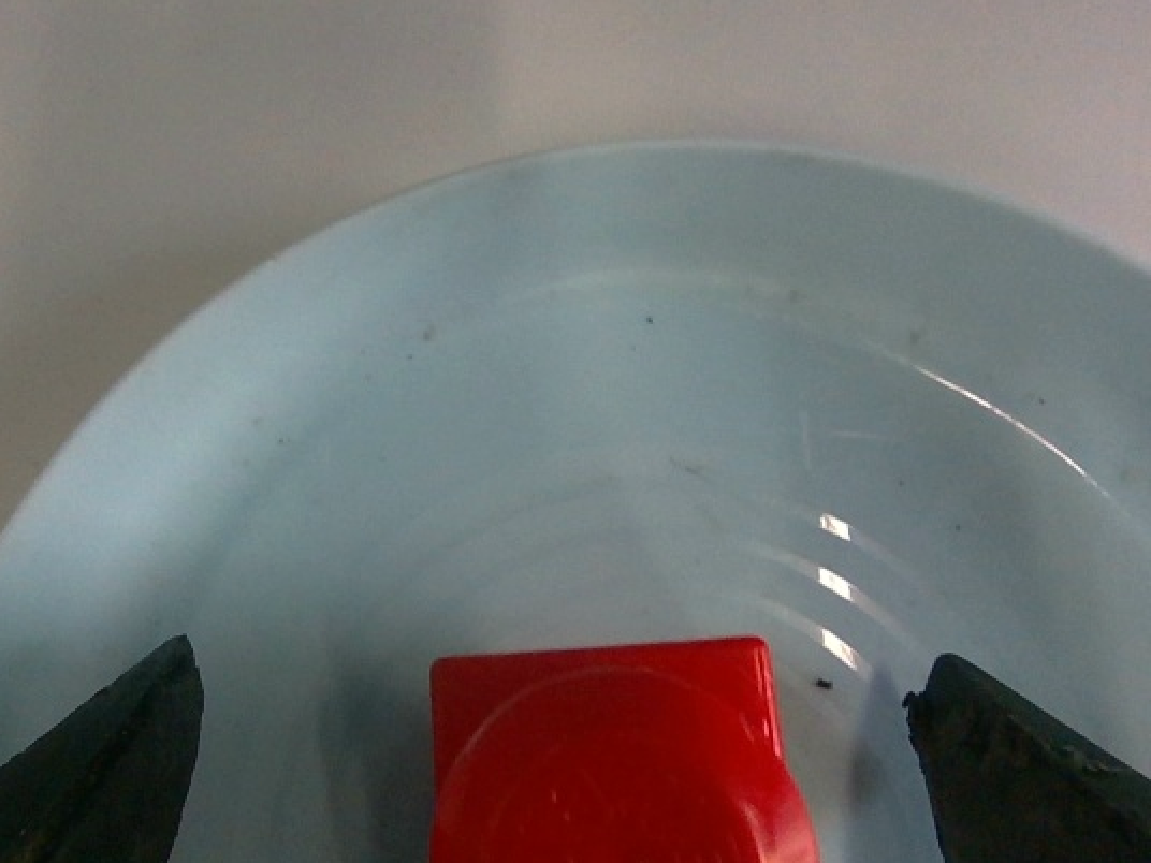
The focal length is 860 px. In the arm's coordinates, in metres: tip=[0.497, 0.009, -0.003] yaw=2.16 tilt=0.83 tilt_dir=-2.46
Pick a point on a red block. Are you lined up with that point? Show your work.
Red block: pixel (619, 812)
Going straight down, the gripper lands at: (558, 670)
Error right in the image ≈ 0.006 m
Error up in the image ≈ -0.013 m
Image right, in the arm's axes = (cos(yaw), sin(yaw)) = (cos(2.16), sin(2.16)) = (-0.556, 0.831)
Image up, in the arm's axes = (-sin(yaw), cos(yaw)) = (-0.831, -0.556)
Move = error right × image right + error up × image up = 0.006 × (-0.556, 0.831) + (-0.013) × (-0.831, -0.556) = (0.007, 0.012) m
New position = tip + move = (0.497, 0.009) + (0.007, 0.012) = (0.504, 0.021) m
Length of the move = √(0.007² + 0.012²) = 0.014 m
Lined up (within 0.02 m)? 0.014 < 0.02, so yes
